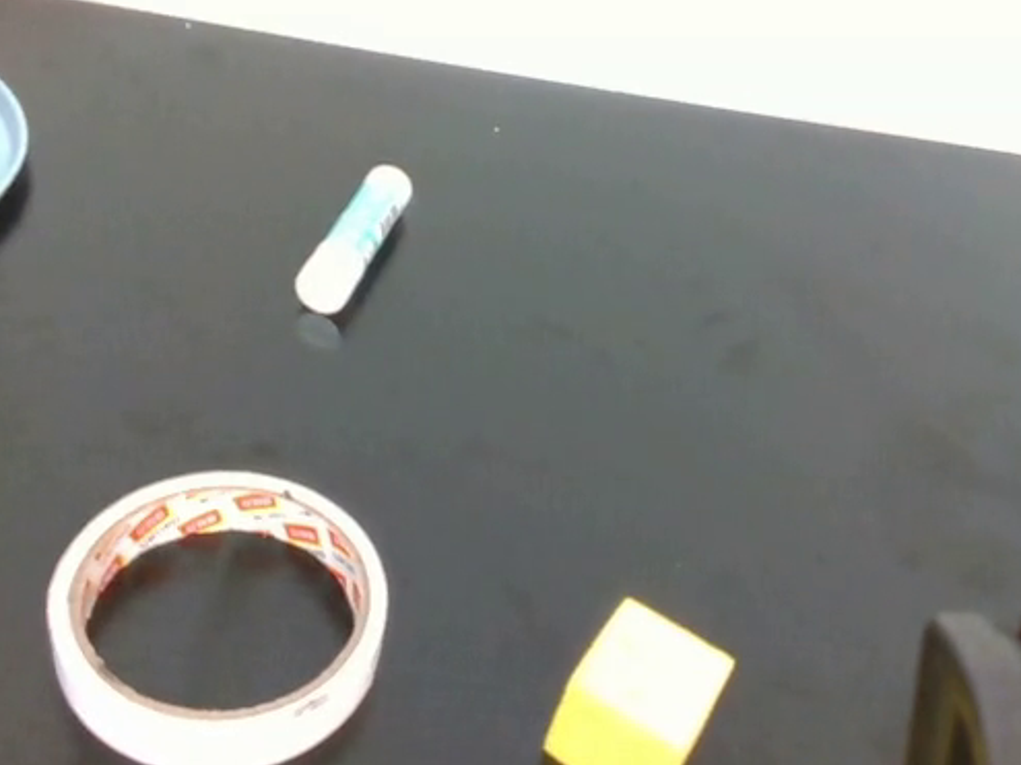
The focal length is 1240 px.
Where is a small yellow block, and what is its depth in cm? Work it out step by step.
Pixel: (640, 704)
Endpoints: (573, 670), (696, 742)
Size in the image = √((696 − 573)² + (742 − 670)²) = 143 px
True size ≈ 3.7 cm
Depth = focal length × true size / size in the image = 1240 × 3.7 / 143 = 32.1 cm
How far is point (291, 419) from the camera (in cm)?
45.0
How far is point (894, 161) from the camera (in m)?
0.655
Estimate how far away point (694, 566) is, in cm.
42.9
